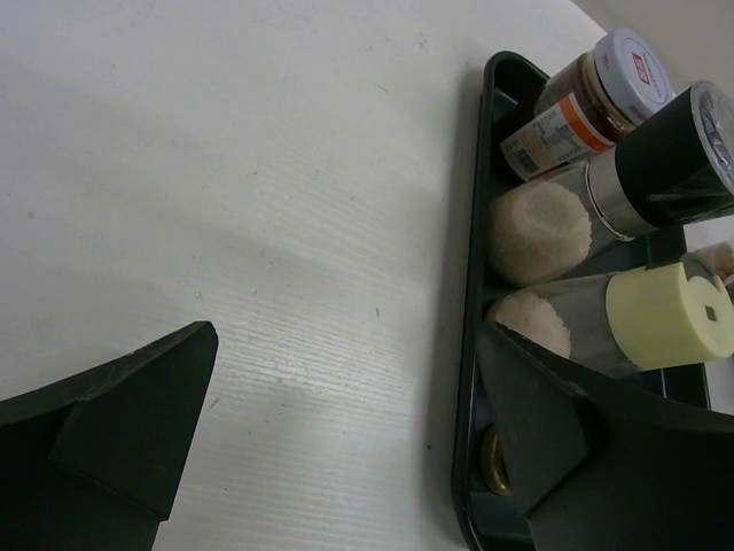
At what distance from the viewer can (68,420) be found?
0.076 metres

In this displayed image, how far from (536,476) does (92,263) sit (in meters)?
0.169

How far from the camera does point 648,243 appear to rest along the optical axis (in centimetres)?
40.4

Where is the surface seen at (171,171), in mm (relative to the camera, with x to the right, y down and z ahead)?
(-84, -49, 199)

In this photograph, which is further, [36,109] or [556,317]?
[556,317]

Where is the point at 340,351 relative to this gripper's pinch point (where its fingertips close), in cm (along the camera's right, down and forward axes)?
(-0.4, 1.7, 6.6)

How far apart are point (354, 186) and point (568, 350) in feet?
0.464

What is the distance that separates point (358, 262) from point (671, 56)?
55.6 centimetres

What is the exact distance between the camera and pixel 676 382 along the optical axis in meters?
0.349

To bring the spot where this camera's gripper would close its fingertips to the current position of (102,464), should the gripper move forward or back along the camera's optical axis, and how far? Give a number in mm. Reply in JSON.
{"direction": "back", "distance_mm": 63}

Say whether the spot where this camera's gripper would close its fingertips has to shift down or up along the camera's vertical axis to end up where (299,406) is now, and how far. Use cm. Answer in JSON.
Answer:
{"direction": "down", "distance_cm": 3.9}

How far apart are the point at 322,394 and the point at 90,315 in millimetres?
101

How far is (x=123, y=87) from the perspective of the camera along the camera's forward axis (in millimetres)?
199

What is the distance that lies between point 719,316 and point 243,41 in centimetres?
26.7

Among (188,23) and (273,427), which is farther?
(188,23)

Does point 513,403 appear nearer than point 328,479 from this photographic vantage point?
Yes

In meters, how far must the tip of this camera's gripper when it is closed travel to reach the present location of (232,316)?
0.067

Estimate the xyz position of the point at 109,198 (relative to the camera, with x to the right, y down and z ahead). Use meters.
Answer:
(-0.102, -0.035, 0.182)

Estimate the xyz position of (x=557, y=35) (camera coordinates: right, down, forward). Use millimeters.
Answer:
(196, -243, 436)

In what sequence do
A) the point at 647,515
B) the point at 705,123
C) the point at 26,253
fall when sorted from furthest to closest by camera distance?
1. the point at 705,123
2. the point at 26,253
3. the point at 647,515

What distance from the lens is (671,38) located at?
0.520 m

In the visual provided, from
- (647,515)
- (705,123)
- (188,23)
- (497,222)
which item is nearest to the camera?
(647,515)

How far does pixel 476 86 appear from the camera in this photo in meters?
0.339

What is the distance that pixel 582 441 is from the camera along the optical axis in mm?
80

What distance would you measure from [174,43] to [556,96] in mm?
224

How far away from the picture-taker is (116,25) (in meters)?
0.206

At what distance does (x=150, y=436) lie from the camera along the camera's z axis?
0.106m
